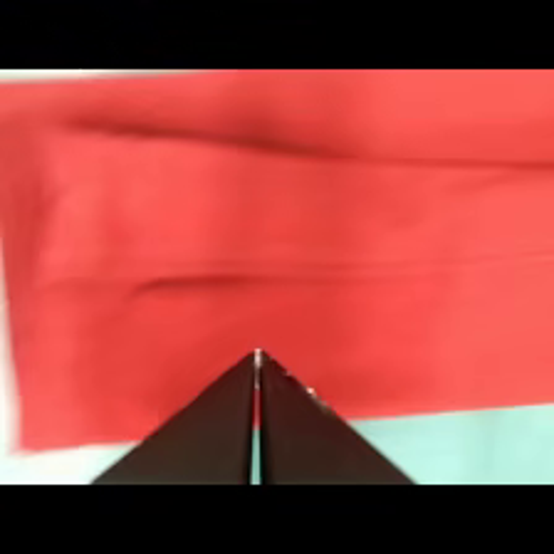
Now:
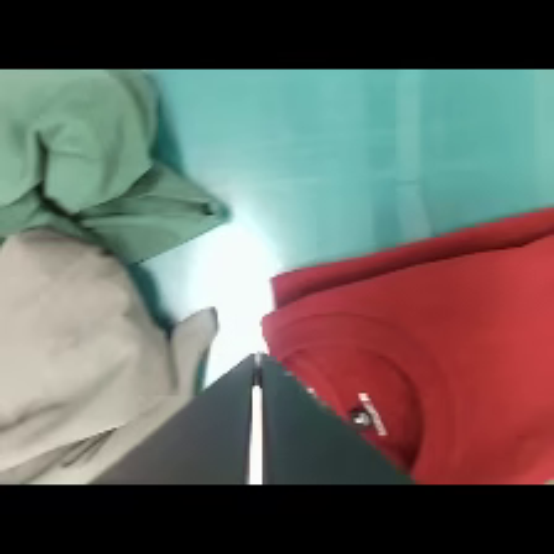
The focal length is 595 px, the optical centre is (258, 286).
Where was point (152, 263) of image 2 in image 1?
out of view
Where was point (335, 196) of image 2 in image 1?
out of view
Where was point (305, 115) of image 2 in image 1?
out of view
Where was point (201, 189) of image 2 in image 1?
out of view
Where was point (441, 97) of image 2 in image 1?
out of view
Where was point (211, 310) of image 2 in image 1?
out of view
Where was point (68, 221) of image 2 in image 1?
out of view
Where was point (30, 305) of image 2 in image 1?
out of view
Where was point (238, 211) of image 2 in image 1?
out of view
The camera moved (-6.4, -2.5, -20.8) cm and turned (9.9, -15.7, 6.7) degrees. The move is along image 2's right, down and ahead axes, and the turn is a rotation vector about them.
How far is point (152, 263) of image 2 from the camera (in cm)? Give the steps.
Same point in image 1: out of view, so can't triangulate
Estimated depth ≈ 49.3 cm
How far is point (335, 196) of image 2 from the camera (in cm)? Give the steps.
Same point in image 1: out of view, so can't triangulate
Estimated depth ≈ 46.8 cm
